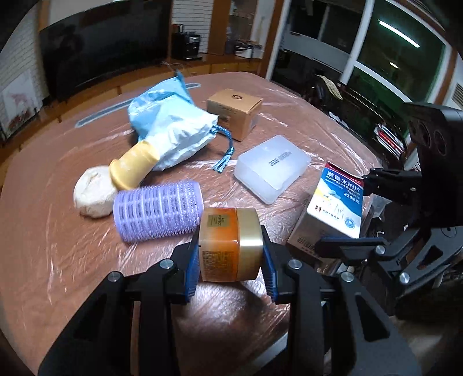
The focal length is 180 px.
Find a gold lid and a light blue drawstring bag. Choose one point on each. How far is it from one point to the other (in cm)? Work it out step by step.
Gold lid: at (250, 244), depth: about 9.5 cm
Light blue drawstring bag: at (171, 127), depth: about 15.8 cm
Difference across the image: about 11.3 cm
Depth difference = 15.8 - 9.5 = 6.3 cm
Distance = sqrt(difference across the image^2 + depth difference^2) = sqrt(11.3^2 + 6.3^2) = 12.9 cm
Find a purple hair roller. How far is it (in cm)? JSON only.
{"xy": [157, 209], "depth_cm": 11.9}
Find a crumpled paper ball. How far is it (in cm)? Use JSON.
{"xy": [92, 192], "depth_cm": 12.2}
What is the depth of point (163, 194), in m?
0.125
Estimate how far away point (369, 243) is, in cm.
8.8
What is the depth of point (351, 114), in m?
1.689
